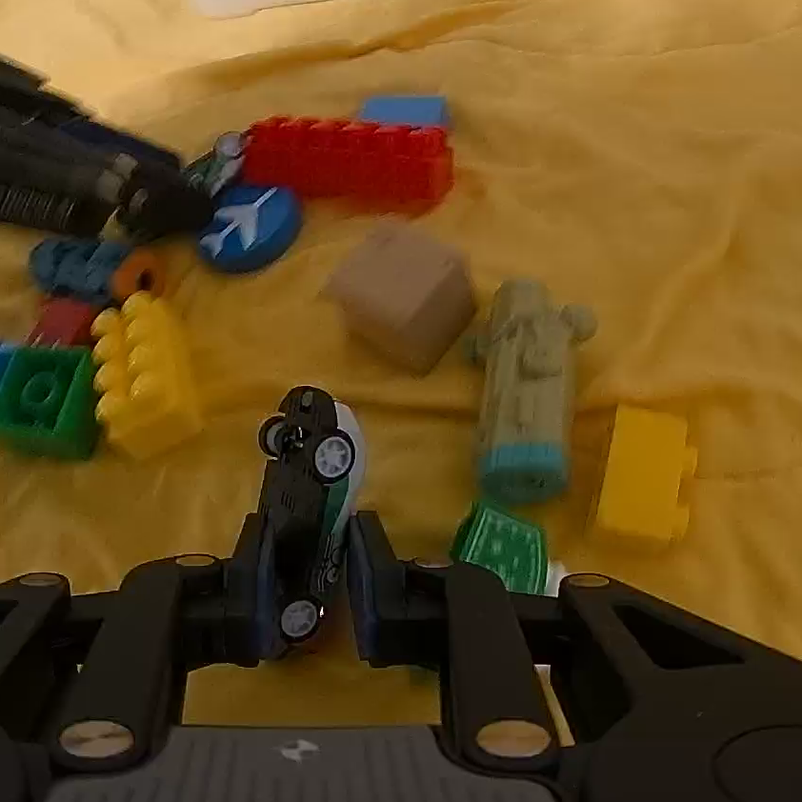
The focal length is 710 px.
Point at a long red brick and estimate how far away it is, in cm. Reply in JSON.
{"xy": [347, 163], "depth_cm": 23.9}
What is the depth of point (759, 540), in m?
0.15
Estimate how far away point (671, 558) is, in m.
0.15
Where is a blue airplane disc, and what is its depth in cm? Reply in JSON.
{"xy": [251, 225], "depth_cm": 24.7}
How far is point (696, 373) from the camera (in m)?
0.17
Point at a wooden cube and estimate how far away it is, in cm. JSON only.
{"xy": [403, 296], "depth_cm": 18.6}
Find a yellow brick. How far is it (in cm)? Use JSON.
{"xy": [641, 479], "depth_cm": 15.3}
